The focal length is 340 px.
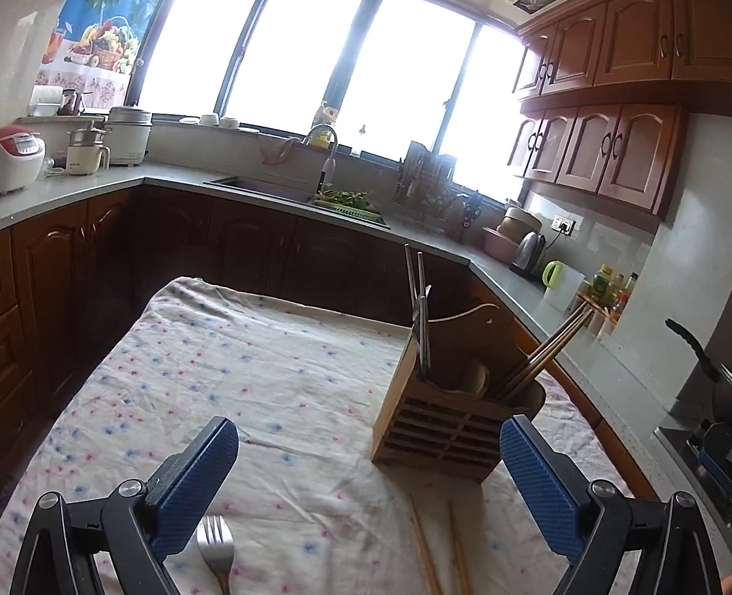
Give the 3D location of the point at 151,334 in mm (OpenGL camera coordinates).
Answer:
(-296, -45, -396)

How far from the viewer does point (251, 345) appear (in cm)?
45.5

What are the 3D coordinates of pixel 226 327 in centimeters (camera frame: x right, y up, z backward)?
(-20.7, -4.2, -47.2)

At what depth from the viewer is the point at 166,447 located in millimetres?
256

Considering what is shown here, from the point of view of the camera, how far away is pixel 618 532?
4.3 cm

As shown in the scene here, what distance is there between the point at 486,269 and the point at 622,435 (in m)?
0.892

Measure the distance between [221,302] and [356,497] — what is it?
0.390m

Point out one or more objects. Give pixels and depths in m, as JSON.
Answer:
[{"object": "floral tablecloth", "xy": [191, 359], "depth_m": 0.383}, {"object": "metal fork", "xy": [218, 561], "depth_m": 0.171}]

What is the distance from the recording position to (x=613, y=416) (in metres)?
0.498

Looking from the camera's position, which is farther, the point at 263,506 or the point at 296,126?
the point at 296,126

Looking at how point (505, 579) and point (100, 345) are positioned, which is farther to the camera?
point (100, 345)

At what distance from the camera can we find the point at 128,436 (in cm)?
24.6

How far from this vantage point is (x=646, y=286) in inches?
30.34

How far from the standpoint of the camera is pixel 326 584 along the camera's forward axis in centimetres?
19.0

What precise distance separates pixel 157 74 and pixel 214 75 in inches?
17.21

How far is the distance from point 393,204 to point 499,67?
4.078ft

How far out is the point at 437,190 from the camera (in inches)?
63.44

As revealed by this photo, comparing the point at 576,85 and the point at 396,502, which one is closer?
the point at 396,502
